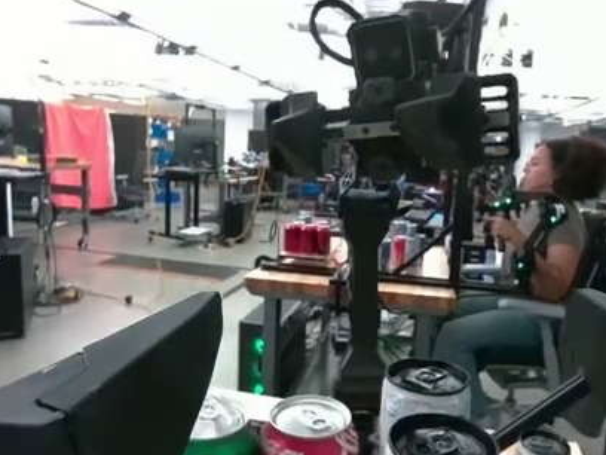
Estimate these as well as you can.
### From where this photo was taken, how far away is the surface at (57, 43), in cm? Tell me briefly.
The distance from the camera to the surface at (57, 43) is 548.8 centimeters.

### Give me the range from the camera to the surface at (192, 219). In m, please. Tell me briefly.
The z-distance from the camera to the surface at (192, 219) is 6.184 meters.

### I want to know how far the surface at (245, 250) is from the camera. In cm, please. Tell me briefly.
In camera coordinates, the surface at (245, 250) has a depth of 583.3 centimeters.

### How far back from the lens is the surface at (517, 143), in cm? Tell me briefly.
Looking through the camera, the surface at (517, 143) is about 29.7 centimeters away.

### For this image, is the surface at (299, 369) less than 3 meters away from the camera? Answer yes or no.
Yes

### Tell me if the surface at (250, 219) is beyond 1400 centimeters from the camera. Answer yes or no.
No

